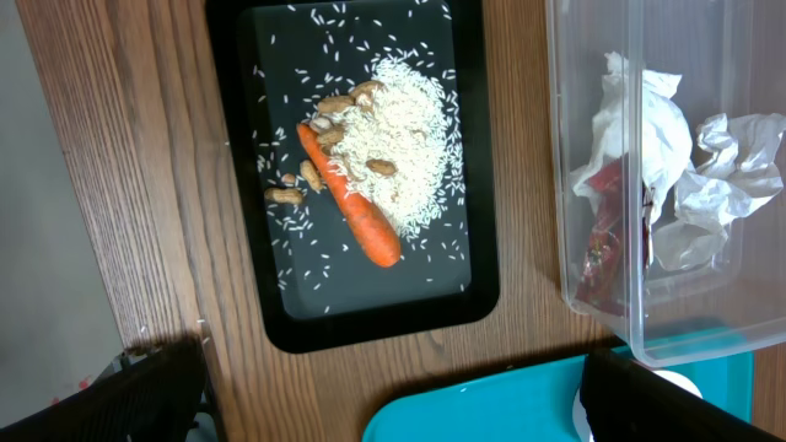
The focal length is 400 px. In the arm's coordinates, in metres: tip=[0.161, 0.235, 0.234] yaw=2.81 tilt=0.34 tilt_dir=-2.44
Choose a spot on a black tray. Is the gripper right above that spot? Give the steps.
Black tray: pixel (372, 302)
Going straight down, the gripper lands at: (340, 216)
Offset right in the image ≈ 0.027 m
Offset up in the image ≈ -0.078 m
Image right, in the arm's axes = (cos(yaw), sin(yaw)) = (cos(2.81), sin(2.81)) = (-0.946, 0.326)
Image up, in the arm's axes = (-sin(yaw), cos(yaw)) = (-0.326, -0.946)
Move = offset right * image right + offset up * image up = 0.027 * (-0.946, 0.326) + (-0.078) * (-0.326, -0.946) = (0.000, 0.083) m
Target = tip + move = (0.161, 0.235) + (0.000, 0.083) = (0.161, 0.318) m
Distance to move = sqrt(0.000^2 + 0.083^2) = 0.083 m
Lined up (within 0.02 m)? 0.083 >= 0.02, so no
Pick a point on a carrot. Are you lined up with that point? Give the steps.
Carrot: pixel (375, 235)
Going straight down, the gripper lands at: (340, 216)
Offset right in the image ≈ 0.025 m
Offset up in the image ≈ -0.012 m
Image right, in the arm's axes = (cos(yaw), sin(yaw)) = (cos(2.81), sin(2.81)) = (-0.946, 0.326)
Image up, in the arm's axes = (-sin(yaw), cos(yaw)) = (-0.326, -0.946)
Move = offset right * image right + offset up * image up = 0.025 * (-0.946, 0.326) + (-0.012) * (-0.326, -0.946) = (-0.020, 0.020) m
Target = tip + move = (0.161, 0.235) + (-0.020, 0.020) = (0.141, 0.255) m
Distance to move = sqrt((-0.020)^2 + 0.020^2) = 0.028 m
Lined up (within 0.02 m)? 0.028 >= 0.02, so no
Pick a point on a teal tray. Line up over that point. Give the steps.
Teal tray: pixel (511, 405)
Going straight down, the gripper lands at: (340, 216)
Offset right in the image ≈ 0.164 m
Offset up in the image ≈ -0.192 m
Image right, in the arm's axes = (cos(yaw), sin(yaw)) = (cos(2.81), sin(2.81)) = (-0.946, 0.326)
Image up, in the arm's axes = (-sin(yaw), cos(yaw)) = (-0.326, -0.946)
Move = offset right * image right + offset up * image up = 0.164 * (-0.946, 0.326) + (-0.192) * (-0.326, -0.946) = (-0.093, 0.235) m
Target = tip + move = (0.161, 0.235) + (-0.093, 0.235) = (0.068, 0.470) m
Distance to move = sqrt((-0.093)^2 + 0.235^2) = 0.253 m
Already lined up (within 0.02 m)? 0.253 >= 0.02, so no
